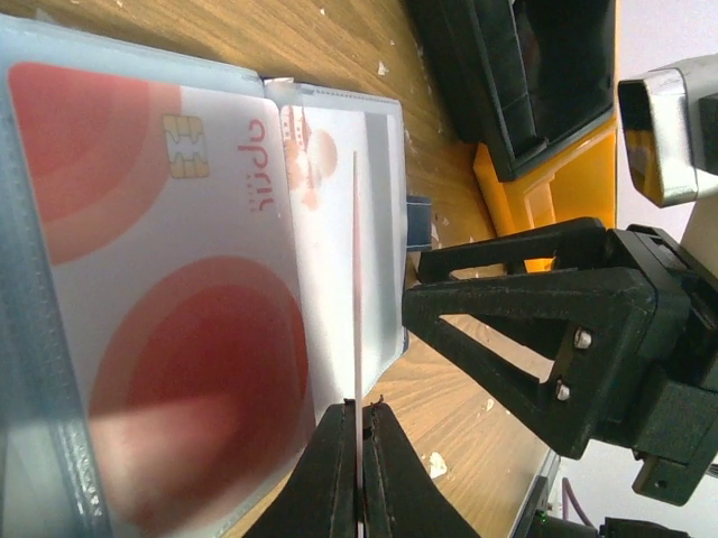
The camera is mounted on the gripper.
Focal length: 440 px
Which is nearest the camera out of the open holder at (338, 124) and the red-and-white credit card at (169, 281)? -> The red-and-white credit card
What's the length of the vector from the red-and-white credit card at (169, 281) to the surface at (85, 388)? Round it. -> 2 cm
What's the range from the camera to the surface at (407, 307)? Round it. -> 17 cm
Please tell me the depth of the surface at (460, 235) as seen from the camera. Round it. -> 26 cm
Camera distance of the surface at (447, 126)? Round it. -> 24 cm
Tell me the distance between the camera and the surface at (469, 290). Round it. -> 15 cm
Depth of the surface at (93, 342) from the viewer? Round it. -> 7 cm
